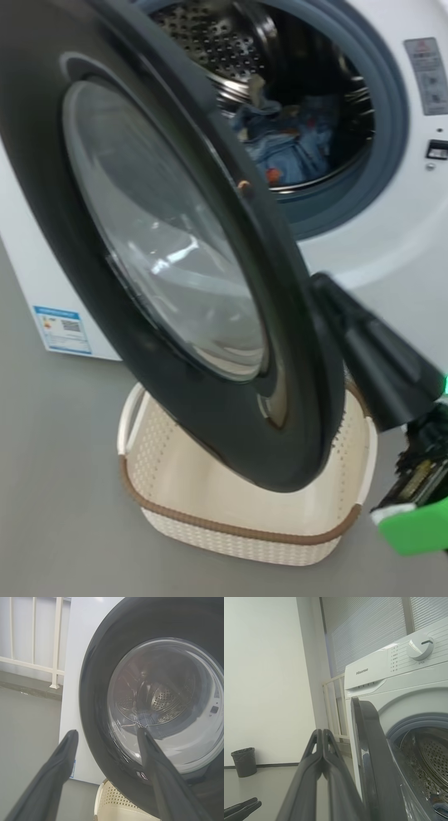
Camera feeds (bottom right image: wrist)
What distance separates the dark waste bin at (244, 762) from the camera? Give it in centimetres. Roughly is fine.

147 centimetres

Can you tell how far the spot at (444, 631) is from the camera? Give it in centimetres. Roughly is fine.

34 centimetres

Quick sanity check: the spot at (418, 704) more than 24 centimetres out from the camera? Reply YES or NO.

YES

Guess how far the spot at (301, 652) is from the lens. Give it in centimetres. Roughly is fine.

154 centimetres

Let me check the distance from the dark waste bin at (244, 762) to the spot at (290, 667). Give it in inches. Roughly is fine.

44 inches

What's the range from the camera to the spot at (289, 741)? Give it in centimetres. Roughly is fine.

163 centimetres

